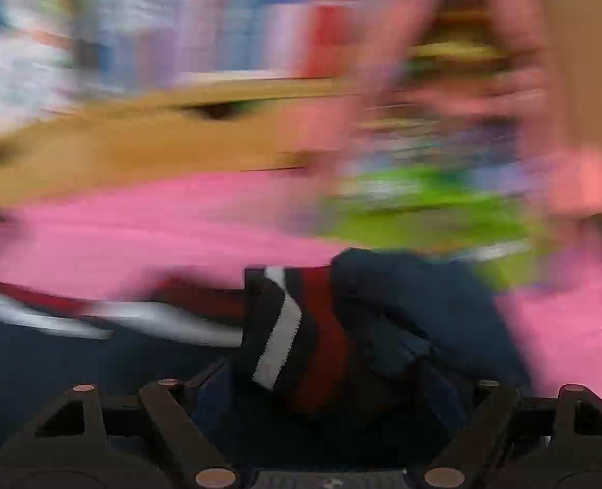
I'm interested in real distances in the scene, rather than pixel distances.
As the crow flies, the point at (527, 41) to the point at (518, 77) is 0.017 m.
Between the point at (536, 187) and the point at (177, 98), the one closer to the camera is the point at (536, 187).
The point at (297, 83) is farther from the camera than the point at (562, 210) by 0.172 m.
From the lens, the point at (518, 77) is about 0.135 m away.
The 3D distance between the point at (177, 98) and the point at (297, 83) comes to 0.104 m.
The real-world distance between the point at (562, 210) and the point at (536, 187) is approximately 0.019 m.
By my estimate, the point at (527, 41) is 0.125 m from the camera.
